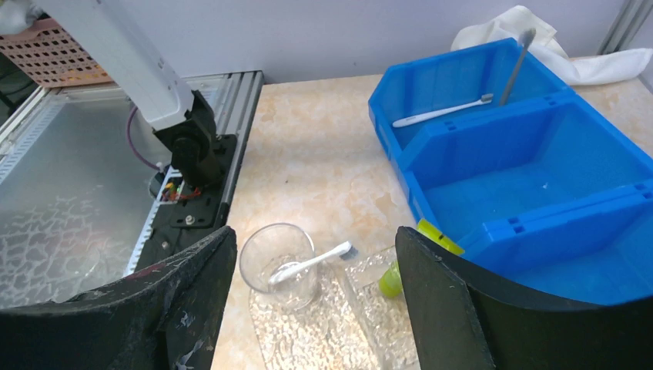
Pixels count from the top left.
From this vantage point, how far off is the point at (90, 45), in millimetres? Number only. 355
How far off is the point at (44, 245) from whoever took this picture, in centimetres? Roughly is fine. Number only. 52
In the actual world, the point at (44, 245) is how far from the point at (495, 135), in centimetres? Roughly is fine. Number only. 70
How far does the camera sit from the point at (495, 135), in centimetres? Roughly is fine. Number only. 44
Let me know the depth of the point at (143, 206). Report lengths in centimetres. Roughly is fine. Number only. 55
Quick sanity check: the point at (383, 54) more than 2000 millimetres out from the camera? no
